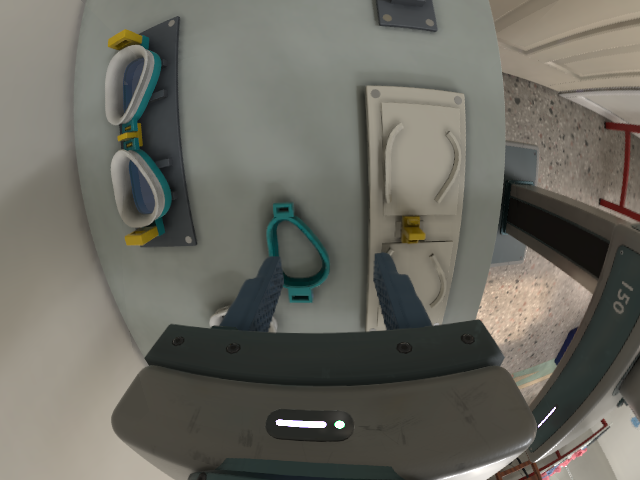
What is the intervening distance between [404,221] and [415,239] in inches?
0.65

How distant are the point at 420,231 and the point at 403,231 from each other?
0.045 feet

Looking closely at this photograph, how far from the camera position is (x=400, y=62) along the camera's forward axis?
0.139 m

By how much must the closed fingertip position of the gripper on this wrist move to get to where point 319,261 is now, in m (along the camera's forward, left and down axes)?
(0.034, 0.005, -0.002)

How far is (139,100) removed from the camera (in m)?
0.134

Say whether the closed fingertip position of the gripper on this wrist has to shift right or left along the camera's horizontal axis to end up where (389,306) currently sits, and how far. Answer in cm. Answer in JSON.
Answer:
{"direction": "right", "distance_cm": 2.7}

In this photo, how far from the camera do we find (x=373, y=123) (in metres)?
0.150

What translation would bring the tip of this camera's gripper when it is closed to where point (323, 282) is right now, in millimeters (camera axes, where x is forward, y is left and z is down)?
(40, 2, 16)

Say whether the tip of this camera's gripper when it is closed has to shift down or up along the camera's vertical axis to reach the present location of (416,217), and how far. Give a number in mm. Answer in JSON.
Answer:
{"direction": "up", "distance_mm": 34}

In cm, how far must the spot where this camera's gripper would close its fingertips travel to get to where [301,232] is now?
4.0

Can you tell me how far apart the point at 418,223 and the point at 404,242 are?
1.8 cm

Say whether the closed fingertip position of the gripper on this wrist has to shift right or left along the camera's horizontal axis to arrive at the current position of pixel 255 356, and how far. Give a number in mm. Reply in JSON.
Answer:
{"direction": "left", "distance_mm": 24}

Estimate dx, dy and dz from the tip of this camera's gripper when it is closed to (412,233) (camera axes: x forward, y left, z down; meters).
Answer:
(-0.006, -0.055, -0.023)

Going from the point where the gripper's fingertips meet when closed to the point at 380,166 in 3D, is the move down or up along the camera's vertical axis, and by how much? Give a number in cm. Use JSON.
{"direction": "up", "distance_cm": 6.7}

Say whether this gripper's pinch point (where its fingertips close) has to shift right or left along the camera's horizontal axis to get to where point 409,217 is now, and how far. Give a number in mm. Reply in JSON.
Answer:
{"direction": "right", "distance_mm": 57}

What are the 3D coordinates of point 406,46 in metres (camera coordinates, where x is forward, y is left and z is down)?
(0.134, -0.061, -0.137)

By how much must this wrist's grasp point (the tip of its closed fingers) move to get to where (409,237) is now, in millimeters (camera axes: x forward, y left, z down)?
(-5, -53, -20)

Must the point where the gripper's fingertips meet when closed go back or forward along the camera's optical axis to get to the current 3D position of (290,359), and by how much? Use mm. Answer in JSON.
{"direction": "back", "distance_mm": 98}

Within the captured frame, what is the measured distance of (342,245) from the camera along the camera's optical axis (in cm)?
19.1

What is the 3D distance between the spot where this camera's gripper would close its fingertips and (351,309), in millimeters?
68
